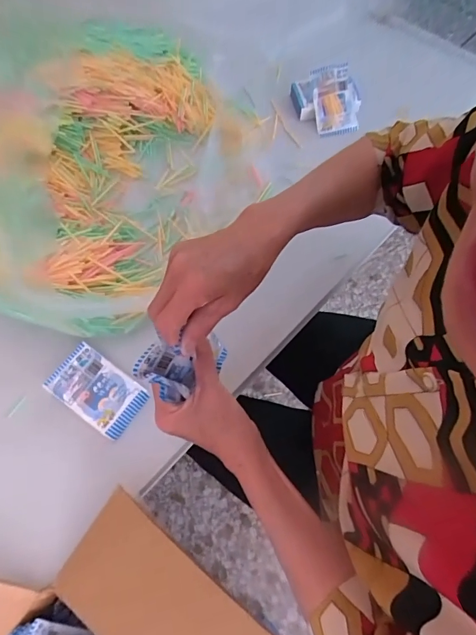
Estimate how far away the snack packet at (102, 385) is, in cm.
48.3
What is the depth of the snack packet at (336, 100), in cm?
65.8
